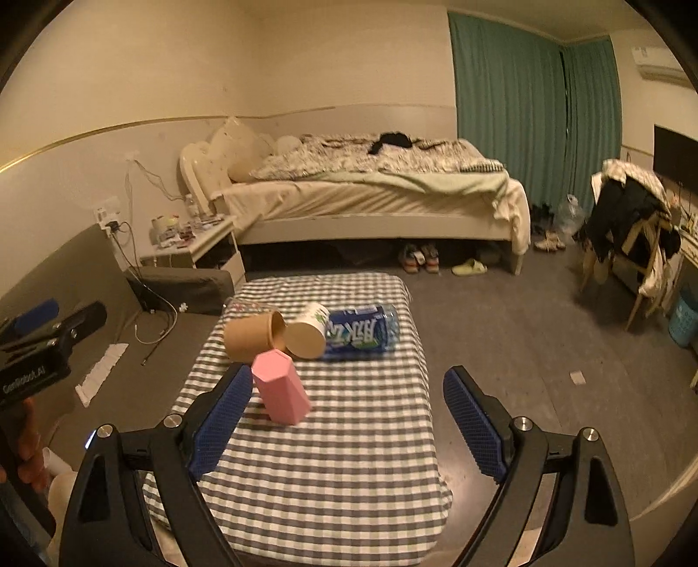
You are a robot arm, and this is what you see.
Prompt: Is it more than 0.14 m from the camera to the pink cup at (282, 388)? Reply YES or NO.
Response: YES

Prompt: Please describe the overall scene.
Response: The photo shows a bedroom with a bed against the far wall, a grey sofa on the left and a chair draped with clothes on the right. In the foreground, several containers rest on a surface covered by a checked cloth. The two jaws of a gripper extend into view from the bottom edge.

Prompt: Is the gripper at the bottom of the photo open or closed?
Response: The gripper is open.

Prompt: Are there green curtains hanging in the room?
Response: Yes, green curtains hang at the back of the room.

